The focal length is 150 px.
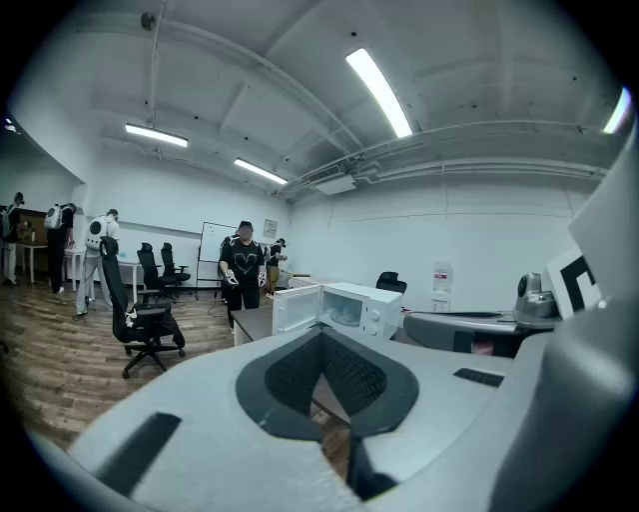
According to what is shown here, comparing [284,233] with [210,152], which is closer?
[210,152]

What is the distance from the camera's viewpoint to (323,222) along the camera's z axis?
13.374ft

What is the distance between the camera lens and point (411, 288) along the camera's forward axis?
8.015 feet

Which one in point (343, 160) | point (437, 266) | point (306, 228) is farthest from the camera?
point (306, 228)

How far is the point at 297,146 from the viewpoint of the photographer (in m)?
2.759

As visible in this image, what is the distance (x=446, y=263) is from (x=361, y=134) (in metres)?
2.763

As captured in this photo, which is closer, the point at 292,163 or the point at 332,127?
the point at 332,127

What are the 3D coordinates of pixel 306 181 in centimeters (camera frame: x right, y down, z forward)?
(-39.1, -195.7, 375.7)

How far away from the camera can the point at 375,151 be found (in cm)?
249.7

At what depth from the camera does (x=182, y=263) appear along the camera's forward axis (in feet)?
9.263

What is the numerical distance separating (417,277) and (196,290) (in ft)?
15.636

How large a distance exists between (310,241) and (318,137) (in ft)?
8.756

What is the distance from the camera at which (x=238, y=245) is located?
65.46 inches

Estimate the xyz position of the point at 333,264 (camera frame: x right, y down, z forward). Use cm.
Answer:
(32.6, 23.1, 369.8)

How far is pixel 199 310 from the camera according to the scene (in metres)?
2.237

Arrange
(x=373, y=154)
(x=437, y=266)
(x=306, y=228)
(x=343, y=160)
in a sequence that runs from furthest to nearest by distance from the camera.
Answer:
(x=306, y=228) > (x=343, y=160) > (x=373, y=154) > (x=437, y=266)

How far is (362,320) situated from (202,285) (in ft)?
12.946

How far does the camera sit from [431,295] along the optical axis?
2191 millimetres

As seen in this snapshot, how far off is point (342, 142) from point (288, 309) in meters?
3.103

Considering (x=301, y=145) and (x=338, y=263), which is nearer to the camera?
(x=301, y=145)

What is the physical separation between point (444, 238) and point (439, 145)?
1.673 metres

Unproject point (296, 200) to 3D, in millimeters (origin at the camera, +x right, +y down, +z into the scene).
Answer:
(-864, -1912, 5058)

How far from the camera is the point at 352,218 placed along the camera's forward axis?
347.5cm
